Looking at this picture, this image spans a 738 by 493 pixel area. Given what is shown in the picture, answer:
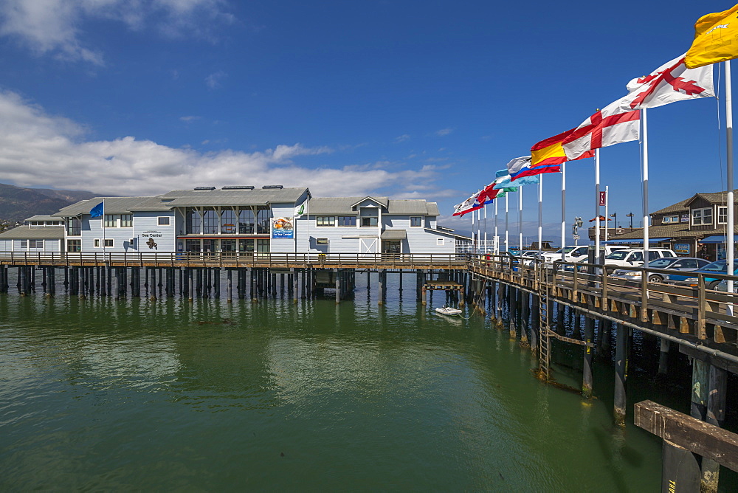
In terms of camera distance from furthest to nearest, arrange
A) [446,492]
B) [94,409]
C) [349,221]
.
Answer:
[349,221] > [94,409] > [446,492]

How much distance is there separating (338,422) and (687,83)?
16.0m

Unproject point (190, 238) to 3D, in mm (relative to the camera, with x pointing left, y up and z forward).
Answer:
(20677, 899, 44500)

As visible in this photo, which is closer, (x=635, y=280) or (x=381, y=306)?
(x=635, y=280)

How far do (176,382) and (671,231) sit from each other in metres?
48.1

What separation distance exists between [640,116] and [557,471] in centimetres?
1339

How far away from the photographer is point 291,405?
49.9 feet

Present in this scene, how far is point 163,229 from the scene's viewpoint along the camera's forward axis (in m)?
44.4

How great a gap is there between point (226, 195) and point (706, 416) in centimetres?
4599

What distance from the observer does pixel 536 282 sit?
730 inches

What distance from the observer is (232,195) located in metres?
45.6

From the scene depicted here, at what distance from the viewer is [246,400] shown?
15695mm

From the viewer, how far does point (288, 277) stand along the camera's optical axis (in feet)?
149

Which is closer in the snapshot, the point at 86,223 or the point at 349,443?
the point at 349,443

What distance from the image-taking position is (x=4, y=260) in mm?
41094

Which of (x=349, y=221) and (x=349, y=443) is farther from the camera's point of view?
(x=349, y=221)

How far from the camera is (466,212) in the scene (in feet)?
123

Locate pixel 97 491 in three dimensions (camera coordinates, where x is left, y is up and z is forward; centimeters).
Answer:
(724, -655, 1024)

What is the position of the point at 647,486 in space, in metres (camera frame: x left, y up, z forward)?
(-7.37, -6.36, 10.15)

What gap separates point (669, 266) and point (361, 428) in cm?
1655

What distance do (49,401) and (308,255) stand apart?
88.4 feet

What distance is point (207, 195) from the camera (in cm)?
4650

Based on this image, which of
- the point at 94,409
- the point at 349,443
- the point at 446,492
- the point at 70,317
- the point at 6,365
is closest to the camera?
the point at 446,492
